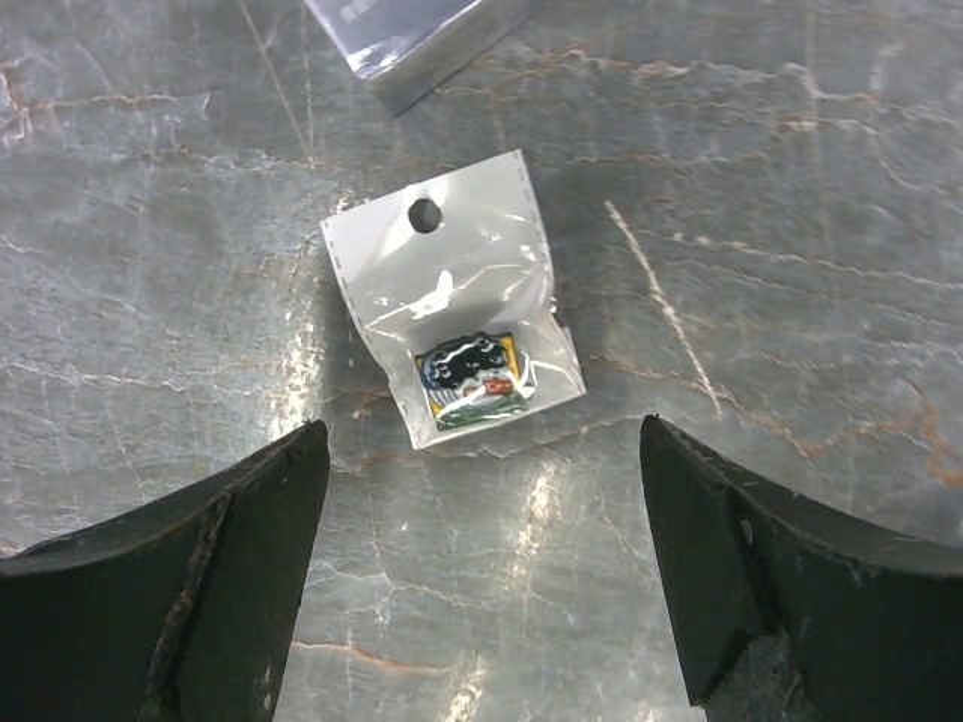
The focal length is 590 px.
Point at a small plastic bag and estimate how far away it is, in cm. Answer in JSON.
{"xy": [459, 301], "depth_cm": 14.4}
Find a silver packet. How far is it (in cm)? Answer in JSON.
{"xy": [414, 38], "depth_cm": 10.5}
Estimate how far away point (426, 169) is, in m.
0.15
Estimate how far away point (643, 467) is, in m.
0.15
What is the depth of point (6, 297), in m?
0.15
